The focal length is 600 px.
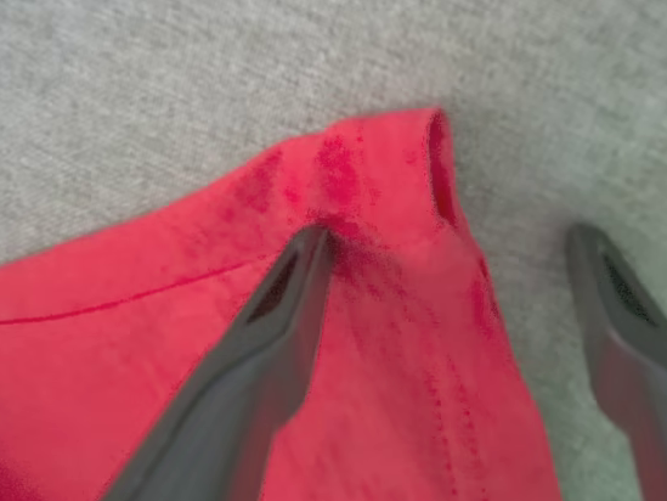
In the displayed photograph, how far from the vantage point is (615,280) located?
7.7cm

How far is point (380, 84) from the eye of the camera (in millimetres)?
87

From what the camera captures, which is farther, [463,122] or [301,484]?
[301,484]

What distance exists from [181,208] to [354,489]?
0.201 ft

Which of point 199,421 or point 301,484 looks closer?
point 199,421

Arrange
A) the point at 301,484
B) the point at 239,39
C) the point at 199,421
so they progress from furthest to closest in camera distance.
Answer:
the point at 301,484 > the point at 239,39 > the point at 199,421

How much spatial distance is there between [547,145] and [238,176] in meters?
0.050

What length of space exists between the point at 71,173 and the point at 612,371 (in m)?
0.097

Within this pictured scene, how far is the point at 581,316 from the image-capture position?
0.266ft

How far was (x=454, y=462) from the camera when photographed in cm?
10.6

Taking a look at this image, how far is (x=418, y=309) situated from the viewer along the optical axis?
9.9 centimetres

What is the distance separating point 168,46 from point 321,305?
48 millimetres

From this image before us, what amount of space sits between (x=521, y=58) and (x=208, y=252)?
0.064 metres

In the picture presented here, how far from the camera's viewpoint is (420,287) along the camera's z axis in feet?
0.318

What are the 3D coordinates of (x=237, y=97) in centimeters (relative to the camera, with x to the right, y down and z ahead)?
(-1.5, -2.4, 9.7)

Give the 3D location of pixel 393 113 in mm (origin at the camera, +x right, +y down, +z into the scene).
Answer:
(9, -20, 86)

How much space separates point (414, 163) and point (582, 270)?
2.8 cm

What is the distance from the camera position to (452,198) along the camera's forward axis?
86 mm

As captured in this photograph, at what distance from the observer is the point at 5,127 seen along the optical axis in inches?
4.62

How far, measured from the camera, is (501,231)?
0.286 feet

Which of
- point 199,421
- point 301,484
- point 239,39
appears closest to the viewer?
point 199,421

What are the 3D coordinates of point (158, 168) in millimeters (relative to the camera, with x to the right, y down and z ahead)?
(-29, -14, 107)

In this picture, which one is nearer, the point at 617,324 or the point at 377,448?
the point at 617,324
